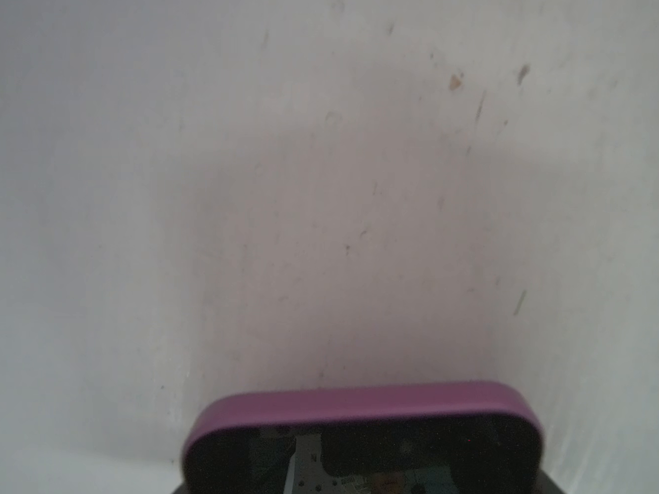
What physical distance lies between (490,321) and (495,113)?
0.048 metres

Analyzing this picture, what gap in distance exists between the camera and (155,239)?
9.0cm

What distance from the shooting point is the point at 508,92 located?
74mm

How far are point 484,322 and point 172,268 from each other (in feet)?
0.271

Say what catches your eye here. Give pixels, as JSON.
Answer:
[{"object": "pink-edged phone", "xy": [362, 406]}]

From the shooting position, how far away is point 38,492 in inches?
4.31

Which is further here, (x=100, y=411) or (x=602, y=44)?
(x=100, y=411)

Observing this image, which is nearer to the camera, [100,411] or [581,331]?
[581,331]

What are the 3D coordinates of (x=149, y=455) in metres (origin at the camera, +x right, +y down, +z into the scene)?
(-0.054, 0.060, 0.104)

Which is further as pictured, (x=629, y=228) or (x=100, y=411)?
(x=100, y=411)

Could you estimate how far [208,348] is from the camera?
9.4 cm

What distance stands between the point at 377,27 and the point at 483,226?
1.92 inches

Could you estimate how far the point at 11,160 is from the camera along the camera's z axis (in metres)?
0.091

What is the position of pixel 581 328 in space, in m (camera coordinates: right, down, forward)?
(0.066, 0.020, 0.081)

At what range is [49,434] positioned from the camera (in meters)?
0.105

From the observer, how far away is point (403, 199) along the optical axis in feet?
0.265

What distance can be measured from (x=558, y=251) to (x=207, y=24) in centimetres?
9.5

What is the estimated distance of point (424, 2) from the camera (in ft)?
0.241
